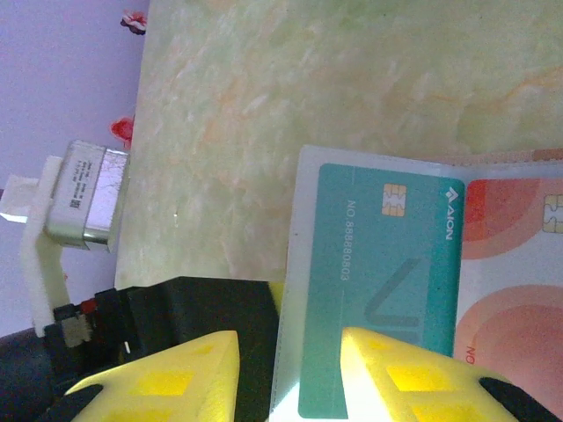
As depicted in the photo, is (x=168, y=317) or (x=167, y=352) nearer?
(x=167, y=352)

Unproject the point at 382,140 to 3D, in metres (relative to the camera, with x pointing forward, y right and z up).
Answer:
(0.159, 0.046, 0.033)

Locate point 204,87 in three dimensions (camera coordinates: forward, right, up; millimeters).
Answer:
(309, -72, 112)

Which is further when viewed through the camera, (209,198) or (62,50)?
(62,50)

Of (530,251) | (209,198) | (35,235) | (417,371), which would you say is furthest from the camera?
(209,198)

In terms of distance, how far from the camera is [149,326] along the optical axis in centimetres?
10.5

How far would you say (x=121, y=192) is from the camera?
150mm

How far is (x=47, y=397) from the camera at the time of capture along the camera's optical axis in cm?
11.6

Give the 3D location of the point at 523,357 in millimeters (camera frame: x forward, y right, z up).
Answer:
(102, 72, -44)

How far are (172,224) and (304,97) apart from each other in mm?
198

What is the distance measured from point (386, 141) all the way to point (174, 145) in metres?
0.253

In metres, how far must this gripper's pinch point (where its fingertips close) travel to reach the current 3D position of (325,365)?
0.021

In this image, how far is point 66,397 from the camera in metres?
0.060

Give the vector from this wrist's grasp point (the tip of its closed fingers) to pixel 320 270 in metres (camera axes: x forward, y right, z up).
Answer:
(0.014, 0.010, 0.018)

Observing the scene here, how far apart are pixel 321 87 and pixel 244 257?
0.121m

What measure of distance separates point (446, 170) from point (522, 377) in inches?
2.67

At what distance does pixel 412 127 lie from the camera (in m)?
0.148

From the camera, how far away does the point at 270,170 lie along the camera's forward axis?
0.732 feet

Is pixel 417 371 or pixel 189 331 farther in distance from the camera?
pixel 189 331

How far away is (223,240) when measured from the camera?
0.857 feet

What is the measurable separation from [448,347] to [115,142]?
1.893 feet

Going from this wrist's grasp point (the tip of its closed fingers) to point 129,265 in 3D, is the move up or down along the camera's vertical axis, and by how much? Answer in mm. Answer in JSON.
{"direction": "down", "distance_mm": 31}

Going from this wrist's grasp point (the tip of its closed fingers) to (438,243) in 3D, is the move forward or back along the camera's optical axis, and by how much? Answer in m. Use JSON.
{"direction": "forward", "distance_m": 0.024}

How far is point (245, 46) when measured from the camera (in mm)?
261

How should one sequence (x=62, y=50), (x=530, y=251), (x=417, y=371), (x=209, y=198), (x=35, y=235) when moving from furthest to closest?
(x=62, y=50)
(x=209, y=198)
(x=35, y=235)
(x=530, y=251)
(x=417, y=371)

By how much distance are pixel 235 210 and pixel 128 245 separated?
0.254m

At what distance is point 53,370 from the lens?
11.7 cm
